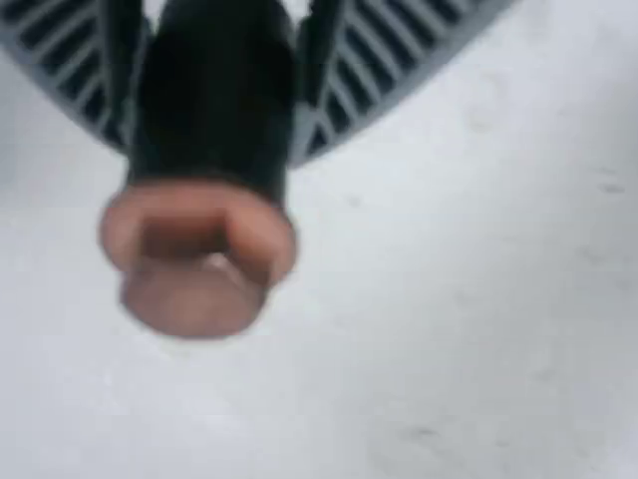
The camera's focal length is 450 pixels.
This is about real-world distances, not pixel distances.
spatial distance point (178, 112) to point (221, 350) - 14.8 centimetres
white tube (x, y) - can't see any white tube
